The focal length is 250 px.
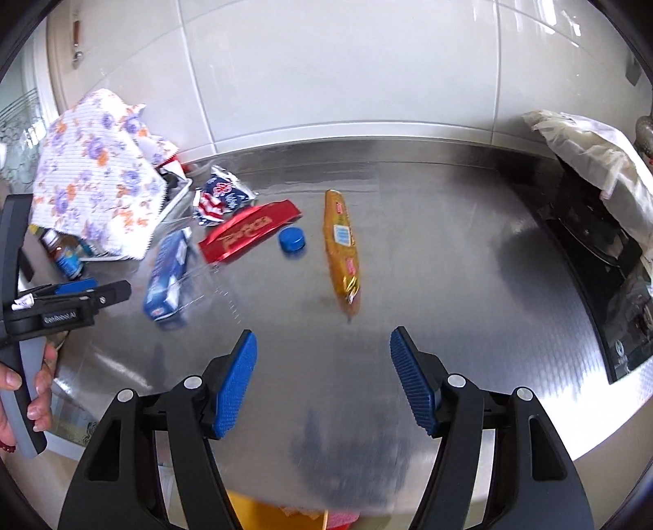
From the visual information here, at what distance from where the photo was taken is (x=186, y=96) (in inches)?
14.65

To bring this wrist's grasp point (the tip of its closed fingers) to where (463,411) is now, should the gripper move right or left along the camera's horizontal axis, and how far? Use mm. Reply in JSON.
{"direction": "right", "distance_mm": 40}

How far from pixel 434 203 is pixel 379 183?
0.334 feet

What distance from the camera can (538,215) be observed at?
0.30 meters

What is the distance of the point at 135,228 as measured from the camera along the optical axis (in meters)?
0.34

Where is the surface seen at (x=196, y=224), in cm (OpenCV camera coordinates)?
(-22.1, -7.6, 38.4)

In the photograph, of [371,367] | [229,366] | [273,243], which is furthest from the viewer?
[273,243]

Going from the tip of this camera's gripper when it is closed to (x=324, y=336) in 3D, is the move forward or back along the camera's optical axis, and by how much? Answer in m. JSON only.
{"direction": "forward", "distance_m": 0.090}

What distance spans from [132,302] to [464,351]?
16.01 inches

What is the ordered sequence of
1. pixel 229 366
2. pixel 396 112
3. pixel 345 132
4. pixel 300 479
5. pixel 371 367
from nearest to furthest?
pixel 229 366, pixel 300 479, pixel 371 367, pixel 396 112, pixel 345 132

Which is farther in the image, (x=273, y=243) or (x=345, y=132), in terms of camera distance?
(x=345, y=132)

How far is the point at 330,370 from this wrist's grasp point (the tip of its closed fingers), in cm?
8.3

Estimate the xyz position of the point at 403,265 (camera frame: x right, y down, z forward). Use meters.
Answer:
(0.086, -0.003, 0.267)

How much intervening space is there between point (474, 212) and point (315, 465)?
368 millimetres

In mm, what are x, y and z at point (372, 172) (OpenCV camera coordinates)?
(83, -172, 425)

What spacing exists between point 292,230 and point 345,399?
203mm

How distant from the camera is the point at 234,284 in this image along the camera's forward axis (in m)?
0.28

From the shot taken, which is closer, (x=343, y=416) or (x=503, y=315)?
(x=343, y=416)

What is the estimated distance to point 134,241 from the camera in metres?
0.34

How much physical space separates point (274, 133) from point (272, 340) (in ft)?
1.32

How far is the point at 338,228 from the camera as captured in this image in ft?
0.94

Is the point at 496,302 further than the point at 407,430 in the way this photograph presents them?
Yes

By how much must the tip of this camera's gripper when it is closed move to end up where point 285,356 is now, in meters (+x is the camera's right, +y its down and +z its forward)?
(-0.036, 0.041, 0.081)

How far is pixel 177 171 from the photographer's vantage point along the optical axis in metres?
0.46

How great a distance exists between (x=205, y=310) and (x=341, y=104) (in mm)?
408

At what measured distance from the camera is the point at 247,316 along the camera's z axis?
24.4 centimetres

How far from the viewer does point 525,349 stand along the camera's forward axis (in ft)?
0.57
